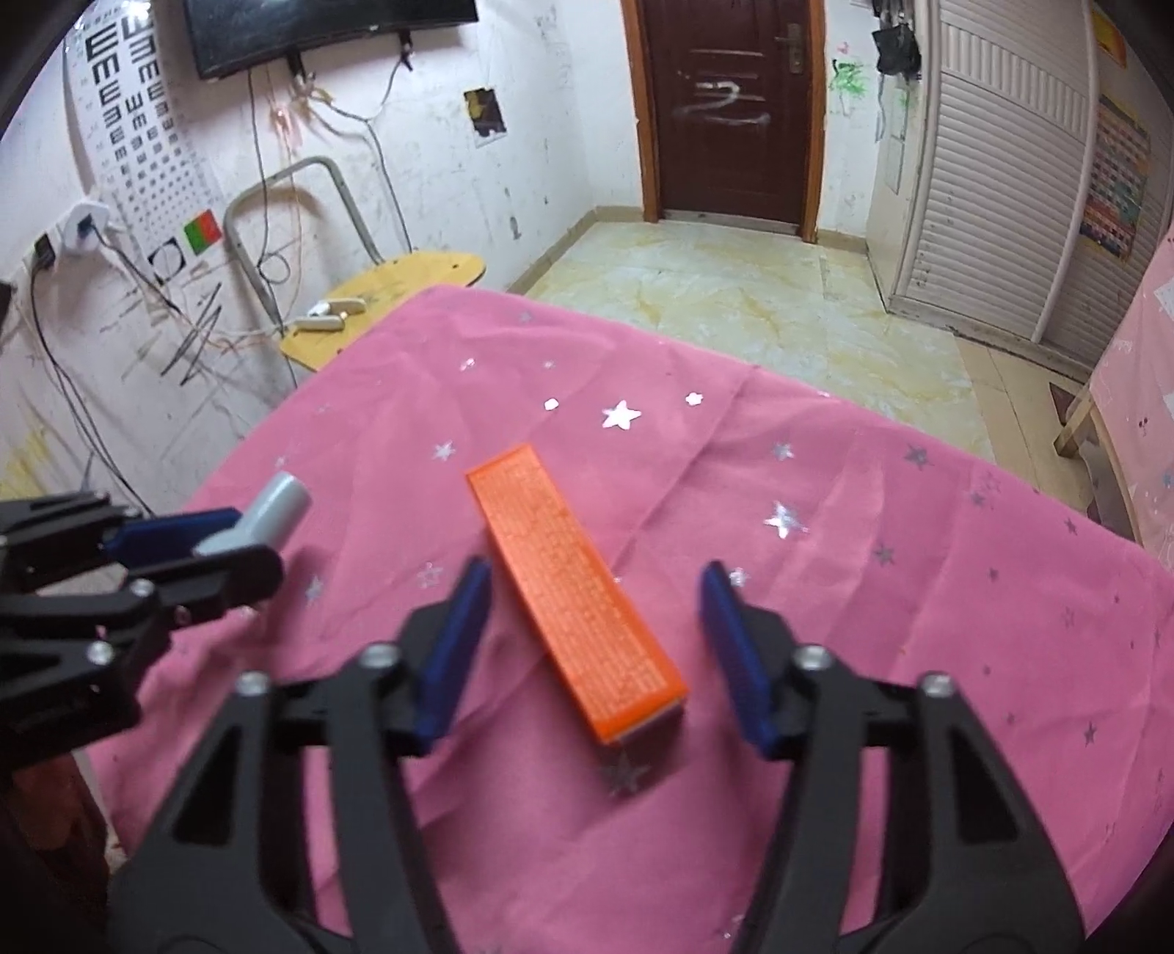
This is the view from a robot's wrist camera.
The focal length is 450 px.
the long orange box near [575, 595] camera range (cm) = 11.1
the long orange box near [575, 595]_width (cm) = 2.4
